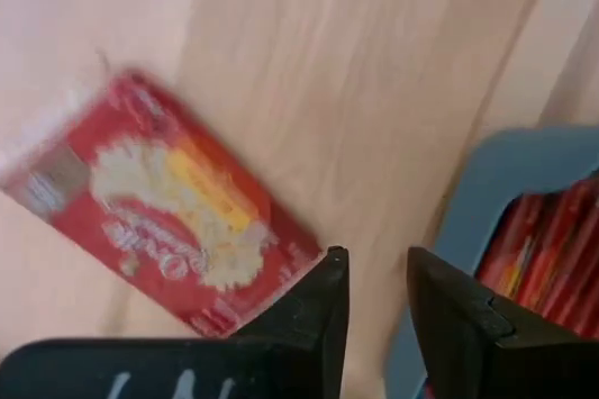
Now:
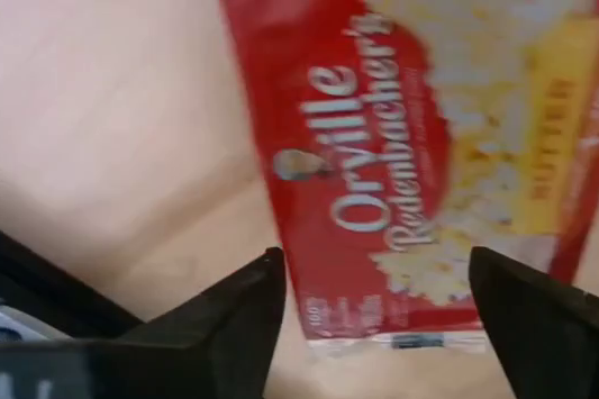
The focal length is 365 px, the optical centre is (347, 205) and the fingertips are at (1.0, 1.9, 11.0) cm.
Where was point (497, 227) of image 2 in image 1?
[229, 232]
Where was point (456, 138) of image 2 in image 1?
[175, 212]
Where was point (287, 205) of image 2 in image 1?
[145, 284]
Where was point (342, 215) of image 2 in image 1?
[167, 273]
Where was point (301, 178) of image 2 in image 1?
[137, 269]
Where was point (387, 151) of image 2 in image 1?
[152, 234]
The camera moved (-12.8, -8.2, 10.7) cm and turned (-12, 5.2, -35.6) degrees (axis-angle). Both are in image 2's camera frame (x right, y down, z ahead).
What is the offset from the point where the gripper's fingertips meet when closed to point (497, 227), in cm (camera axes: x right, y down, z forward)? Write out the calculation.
In image 1: (229, 232)
Lens distortion: small
Corrected for the turn = (229, 232) rotated by (12, -5.2, 35.6) degrees = (220, 70)
Disparity in x = 220 - 497 = -277 px
Pixels from centre = 220 - 347 = -127 px
Depth = (focal length * move right - pixels from centre * move ahead) / disparity = (365 * (-12.8) - (-127) * 10.7) / (-277) = (-4672 - (-1358.9)) / (-277) = -3313.1 / (-277) = 12.0 cm
Right of the camera = (x - centre x) * depth / focal length = (497 - 347) * 12.0 / 365 = 4.9 cm
Down from the camera = (y - centre y) * depth / focal length = (227 - 205) * 12.0 / 365 = 0.7 cm
From the fingertips = (right, down, depth) - fingertips = (4.9, 0.7, 12.0) - (1.0, 1.9, 11.0) = (3.9, -1.2, 1.0) cm
Is that point where the fingertips would close? maybe
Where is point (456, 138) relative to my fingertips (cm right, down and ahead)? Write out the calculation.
In image 1: (175, 212)
Lens distortion: small
Corrected for the turn = (175, 212) rotated by (12, -5.2, 35.6) degrees = (181, 15)
Disparity in x = 181 - 456 = -275 px
Pixels from centre = 181 - 347 = -166 px
Depth = (focal length * move right - pixels from centre * move ahead) / disparity = (365 * (-12.8) - (-166) * 10.7) / (-275) = (-4672 - (-1776.2)) / (-275) = -2895.8 / (-275) = 10.5 cm
Right of the camera = (x - centre x) * depth / focal length = (456 - 347) * 10.5 / 365 = 3.1 cm
Down from the camera = (y - centre y) * depth / focal length = (138 - 205) * 10.5 / 365 = -1.9 cm
From the fingertips = (right, down, depth) - fingertips = (3.1, -1.9, 10.5) - (1.0, 1.9, 11.0) = (2.1, -3.8, -0.5) cm
Is that point where the fingertips would close? no
